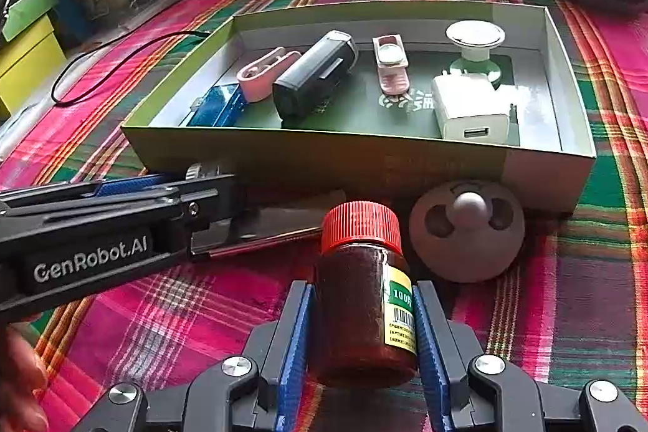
how wide would u say the bottle seen at (365, 296) is
Reply in plain English.
Edge to edge, the bottle seen at (365, 296) spans 2.8 centimeters.

farther from camera: the box seen at (572, 90) or the bottle seen at (365, 296)? Reply in plain English.
Comparing how far the box seen at (572, 90) and the bottle seen at (365, 296) are from the camera, the farther is the box.

